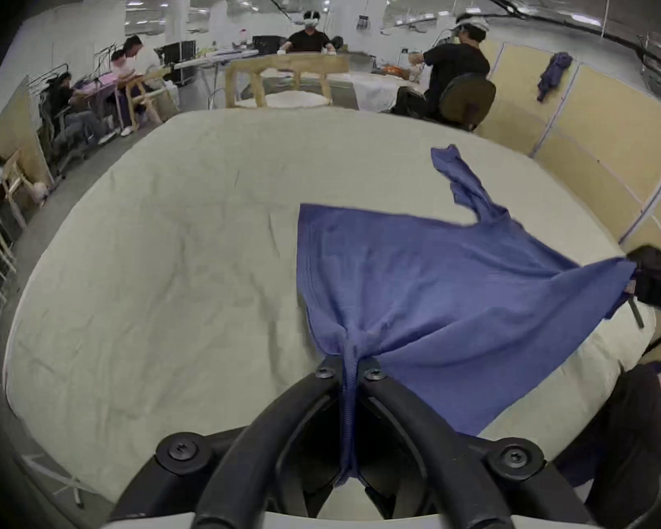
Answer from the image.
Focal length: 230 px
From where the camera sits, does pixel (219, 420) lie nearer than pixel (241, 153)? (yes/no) yes
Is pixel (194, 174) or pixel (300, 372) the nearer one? Pretty sure it's pixel (300, 372).
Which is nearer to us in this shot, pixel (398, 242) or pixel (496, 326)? Pretty sure it's pixel (496, 326).
